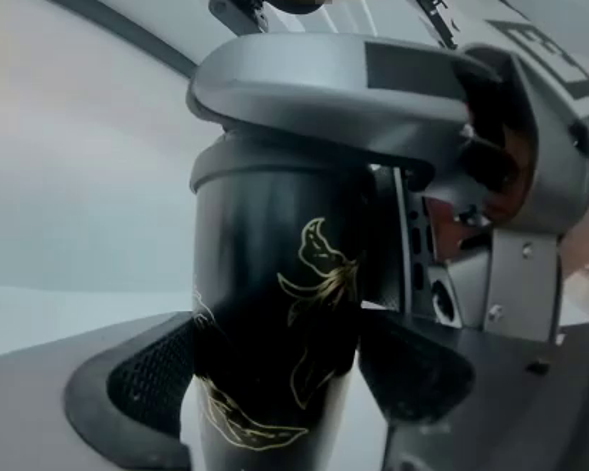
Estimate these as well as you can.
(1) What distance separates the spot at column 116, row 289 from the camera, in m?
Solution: 0.682 m.
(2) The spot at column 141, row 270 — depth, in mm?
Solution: 777 mm.
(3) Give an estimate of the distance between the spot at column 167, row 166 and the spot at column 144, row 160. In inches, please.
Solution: 4.5 in.
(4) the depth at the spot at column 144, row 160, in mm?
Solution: 755 mm.
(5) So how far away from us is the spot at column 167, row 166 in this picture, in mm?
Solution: 856 mm.
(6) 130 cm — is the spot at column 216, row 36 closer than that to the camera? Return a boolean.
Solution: True
